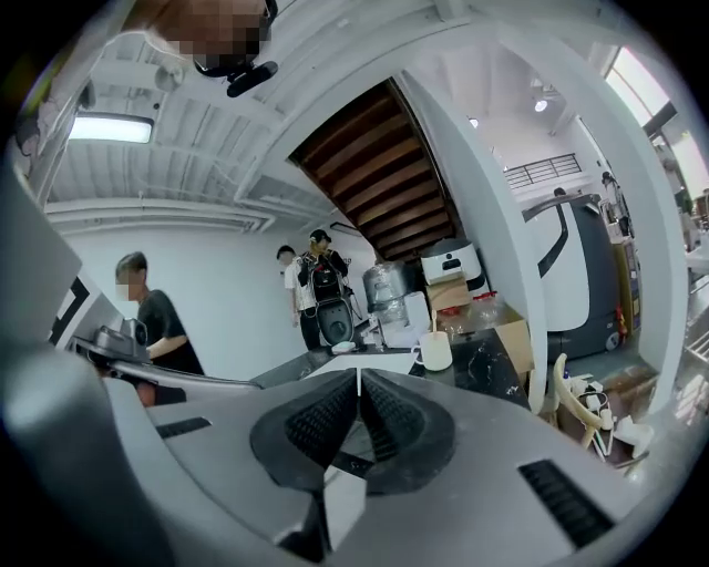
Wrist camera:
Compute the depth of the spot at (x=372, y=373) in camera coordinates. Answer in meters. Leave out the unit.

0.10

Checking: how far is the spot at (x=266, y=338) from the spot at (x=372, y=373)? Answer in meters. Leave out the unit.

2.69

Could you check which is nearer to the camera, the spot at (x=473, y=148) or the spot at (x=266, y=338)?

spot at (x=473, y=148)

